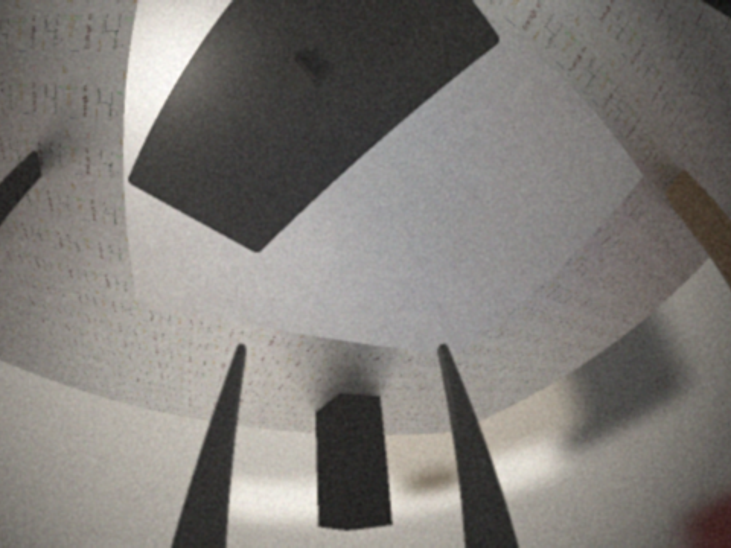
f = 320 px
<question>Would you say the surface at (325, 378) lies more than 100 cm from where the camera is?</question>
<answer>Yes.</answer>
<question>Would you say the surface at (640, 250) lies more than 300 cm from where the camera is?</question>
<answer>No.</answer>
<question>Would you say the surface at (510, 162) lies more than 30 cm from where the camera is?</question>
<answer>Yes.</answer>
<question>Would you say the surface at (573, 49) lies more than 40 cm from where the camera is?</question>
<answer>Yes.</answer>
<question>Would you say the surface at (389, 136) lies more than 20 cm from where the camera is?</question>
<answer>Yes.</answer>
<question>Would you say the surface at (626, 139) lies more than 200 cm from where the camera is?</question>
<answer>No.</answer>
